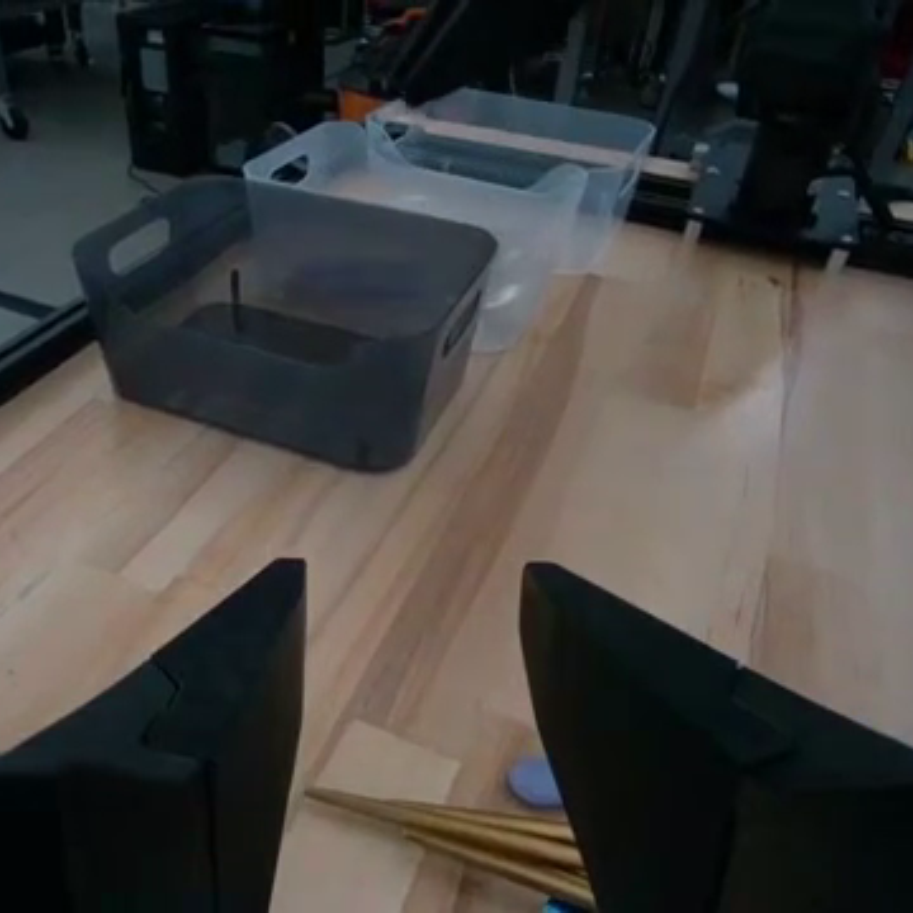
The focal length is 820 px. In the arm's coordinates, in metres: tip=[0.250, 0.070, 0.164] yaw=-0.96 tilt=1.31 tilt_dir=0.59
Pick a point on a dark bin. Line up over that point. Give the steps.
Dark bin: pixel (292, 303)
Going straight down, the gripper lands: below the picture
Error right in the picture ≈ -0.039 m
Error up in the picture ≈ 0.408 m
Picture right, in the arm's axes = (cos(yaw), sin(yaw)) = (cos(-0.96), sin(-0.96)) = (0.574, -0.819)
Picture up, in the arm's axes = (-sin(yaw), cos(yaw)) = (0.819, 0.574)
Move = error right × picture right + error up × picture up = -0.039 × (0.574, -0.819) + 0.408 × (0.819, 0.574) = (0.312, 0.266) m
Target = tip + move = (0.250, 0.070) + (0.312, 0.266) = (0.562, 0.336) m
Length of the move = √(0.312² + 0.266²) = 0.410 m
Lined up before moving (within 0.02 m)? 0.410 ≥ 0.02, so no
